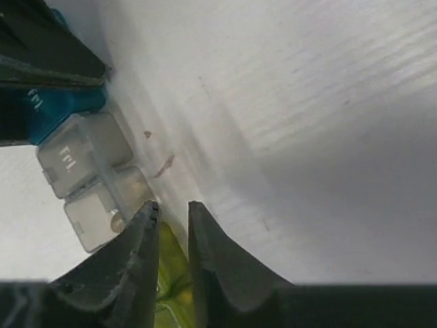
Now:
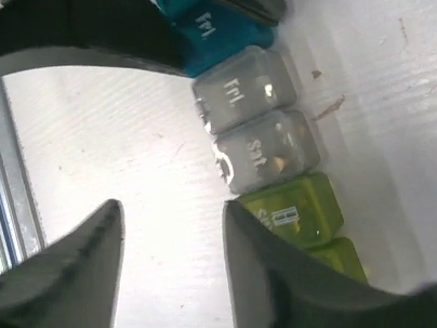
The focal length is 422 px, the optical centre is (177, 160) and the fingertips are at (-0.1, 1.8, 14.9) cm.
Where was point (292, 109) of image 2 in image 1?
[127, 167]
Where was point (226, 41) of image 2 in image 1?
[53, 112]
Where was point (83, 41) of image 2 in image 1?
out of view
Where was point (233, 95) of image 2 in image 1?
[67, 162]
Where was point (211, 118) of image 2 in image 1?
[57, 184]
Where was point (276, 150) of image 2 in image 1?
[114, 209]
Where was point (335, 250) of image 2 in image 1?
[174, 300]
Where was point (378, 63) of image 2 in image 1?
[192, 121]
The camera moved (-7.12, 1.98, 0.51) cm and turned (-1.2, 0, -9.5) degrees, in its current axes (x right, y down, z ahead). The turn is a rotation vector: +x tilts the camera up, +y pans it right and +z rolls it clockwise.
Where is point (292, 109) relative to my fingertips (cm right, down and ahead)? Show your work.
In image 1: (127, 167)
Lens distortion: small
Without the rotation = (127, 167) rotated by (1.2, 0, 9.5) degrees = (127, 150)
Shift in x = 127 - 292 = -165 px
Pixels from centre = 127 - 177 = -50 px
Depth = (focal length * move right - pixels from centre * move ahead) / shift = (422 * (-7.12) - (-50) * 0.51) / (-165) = (-3004.64 - (-25.5)) / (-165) = -2979.14 / (-165) = 18.1 cm
Right of the camera = (x - centre x) * depth / focal length = (292 - 177) * 18.1 / 422 = 4.9 cm
Down from the camera = (y - centre y) * depth / focal length = (109 - 160) * 18.1 / 422 = -2.2 cm
From the fingertips = (right, down, depth) - fingertips = (4.9, -2.2, 18.1) - (-0.1, 1.8, 14.9) = (5.0, -4.0, 3.2) cm
Is that point where the fingertips would close? no
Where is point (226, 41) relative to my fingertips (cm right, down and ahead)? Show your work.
In image 1: (53, 112)
Lens distortion: small
Without the rotation = (53, 112) rotated by (1.2, 0, 9.5) degrees = (63, 83)
Shift in x = 63 - 226 = -163 px
Pixels from centre = 63 - 177 = -114 px
Depth = (focal length * move right - pixels from centre * move ahead) / shift = (422 * (-7.12) - (-114) * 0.51) / (-163) = (-3004.64 - (-58.14)) / (-163) = -2946.5 / (-163) = 18.1 cm
Right of the camera = (x - centre x) * depth / focal length = (226 - 177) * 18.1 / 422 = 2.1 cm
Down from the camera = (y - centre y) * depth / focal length = (41 - 160) * 18.1 / 422 = -5.1 cm
From the fingertips = (right, down, depth) - fingertips = (2.1, -5.1, 18.1) - (-0.1, 1.8, 14.9) = (2.2, -6.9, 3.2) cm
Is that point where the fingertips would close? no
